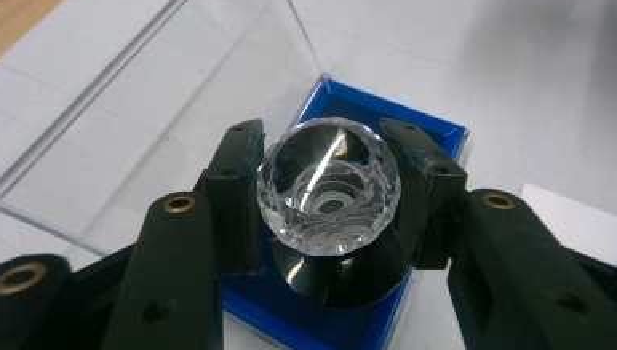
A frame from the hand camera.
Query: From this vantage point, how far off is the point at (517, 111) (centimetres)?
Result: 20.3cm
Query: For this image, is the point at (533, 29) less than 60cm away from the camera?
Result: Yes
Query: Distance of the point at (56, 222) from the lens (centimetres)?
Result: 18.6cm
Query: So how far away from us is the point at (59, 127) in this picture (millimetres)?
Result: 210mm
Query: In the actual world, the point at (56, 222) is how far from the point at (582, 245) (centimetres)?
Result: 27.0cm
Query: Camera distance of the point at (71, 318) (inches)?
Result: 2.4in
